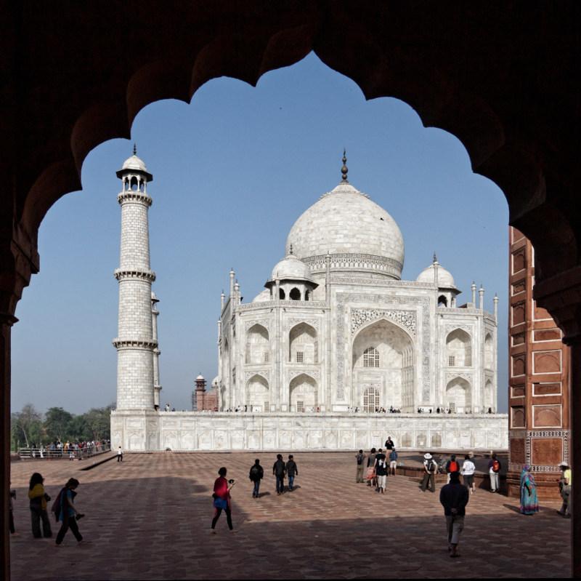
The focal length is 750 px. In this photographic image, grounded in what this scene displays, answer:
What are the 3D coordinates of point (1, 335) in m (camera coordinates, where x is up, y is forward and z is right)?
(-0.31, 5.09, -1.96)

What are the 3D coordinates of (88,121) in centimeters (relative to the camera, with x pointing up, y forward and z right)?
(115, 511, -137)

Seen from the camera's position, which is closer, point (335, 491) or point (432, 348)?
point (335, 491)

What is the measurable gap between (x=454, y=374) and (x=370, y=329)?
566cm

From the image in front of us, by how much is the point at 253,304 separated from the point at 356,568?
116 ft

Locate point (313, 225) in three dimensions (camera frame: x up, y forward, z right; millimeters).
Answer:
(4484, 51438, 1570)

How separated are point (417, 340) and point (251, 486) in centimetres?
2713

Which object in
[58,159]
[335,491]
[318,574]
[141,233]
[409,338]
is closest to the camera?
[58,159]

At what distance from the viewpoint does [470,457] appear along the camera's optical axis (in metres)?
17.7

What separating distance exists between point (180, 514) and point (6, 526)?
28.8 ft

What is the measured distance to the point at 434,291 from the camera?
45156mm

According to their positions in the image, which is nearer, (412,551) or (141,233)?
(412,551)

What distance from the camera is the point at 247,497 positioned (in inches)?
631

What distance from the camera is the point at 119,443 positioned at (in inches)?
1427

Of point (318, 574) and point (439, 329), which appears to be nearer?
point (318, 574)

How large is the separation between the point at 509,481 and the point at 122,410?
23992mm

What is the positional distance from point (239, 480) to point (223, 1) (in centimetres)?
1709

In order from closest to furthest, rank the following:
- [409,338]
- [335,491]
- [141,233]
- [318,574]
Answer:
[318,574] → [335,491] → [141,233] → [409,338]

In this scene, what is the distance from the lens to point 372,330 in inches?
1788

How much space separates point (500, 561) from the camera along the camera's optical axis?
9.01 meters

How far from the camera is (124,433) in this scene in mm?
36125

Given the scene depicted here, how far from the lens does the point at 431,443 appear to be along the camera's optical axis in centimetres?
3950

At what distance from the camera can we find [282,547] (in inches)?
392
